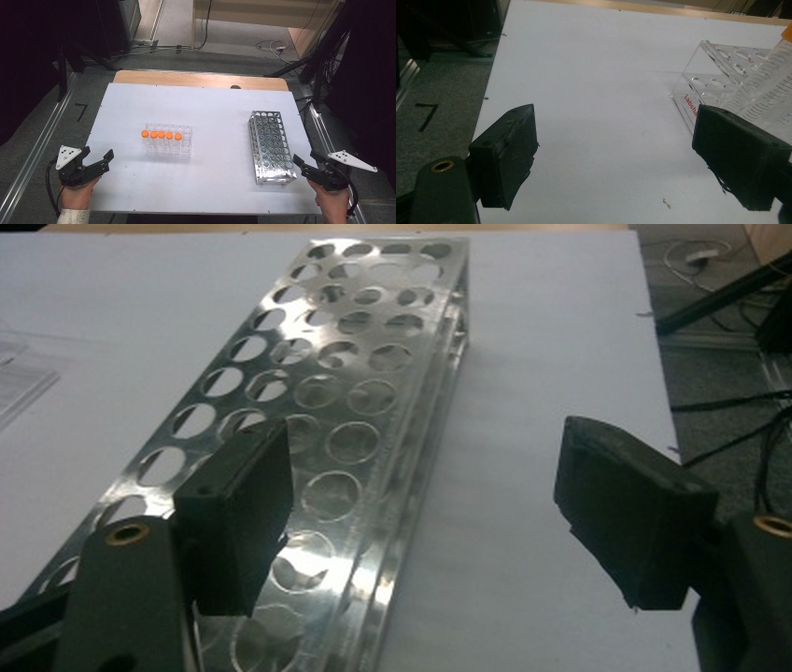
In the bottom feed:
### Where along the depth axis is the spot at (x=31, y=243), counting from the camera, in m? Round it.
Depth: 0.52 metres.

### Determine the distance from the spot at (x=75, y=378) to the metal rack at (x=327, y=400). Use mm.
It comes to 282 millimetres.

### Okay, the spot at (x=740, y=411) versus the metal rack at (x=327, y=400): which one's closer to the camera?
The metal rack at (x=327, y=400), by the look of it.

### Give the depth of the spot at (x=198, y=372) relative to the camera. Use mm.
It's 308 millimetres away.

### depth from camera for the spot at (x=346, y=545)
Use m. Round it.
Somewhere near 0.13 metres.

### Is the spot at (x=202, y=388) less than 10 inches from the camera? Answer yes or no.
yes

